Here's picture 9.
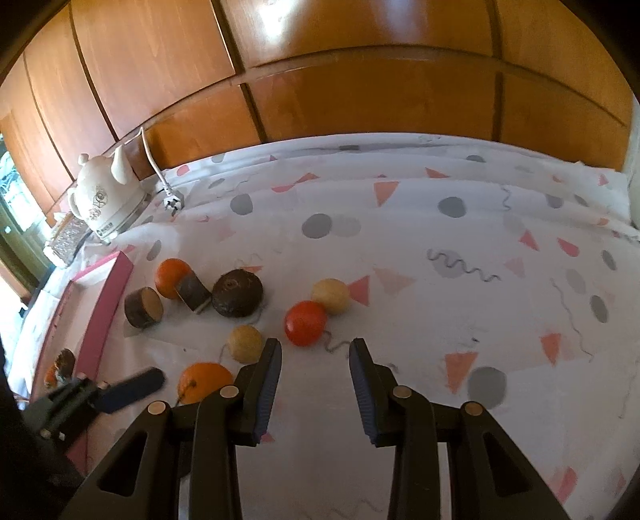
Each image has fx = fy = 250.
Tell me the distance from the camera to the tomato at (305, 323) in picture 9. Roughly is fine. Roughly 153 mm.
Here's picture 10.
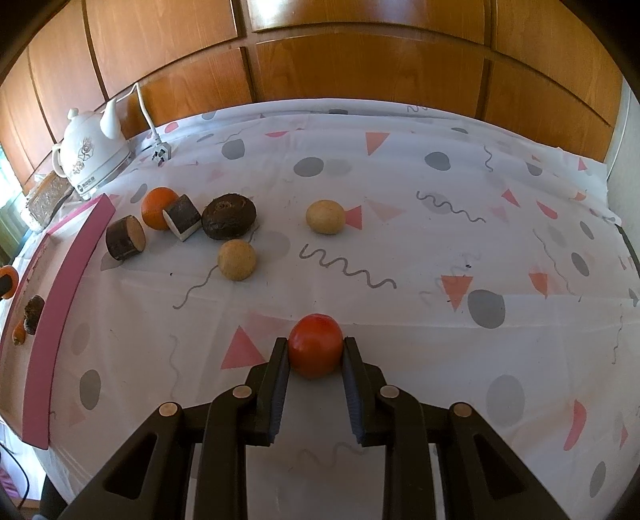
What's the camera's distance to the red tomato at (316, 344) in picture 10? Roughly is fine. 107 mm, roughly.
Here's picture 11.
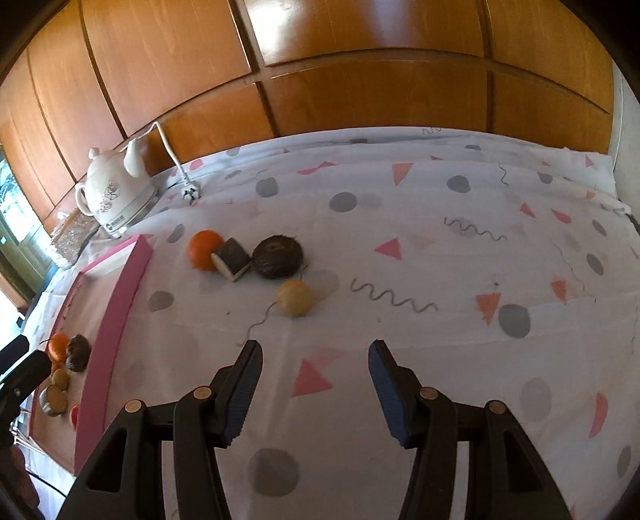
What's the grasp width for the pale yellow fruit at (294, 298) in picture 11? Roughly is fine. Something like 27 mm.
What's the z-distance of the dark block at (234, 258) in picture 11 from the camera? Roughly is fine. About 193 mm from the camera.
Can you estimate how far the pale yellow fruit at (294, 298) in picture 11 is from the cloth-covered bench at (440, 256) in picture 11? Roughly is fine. Looks like 124 mm.
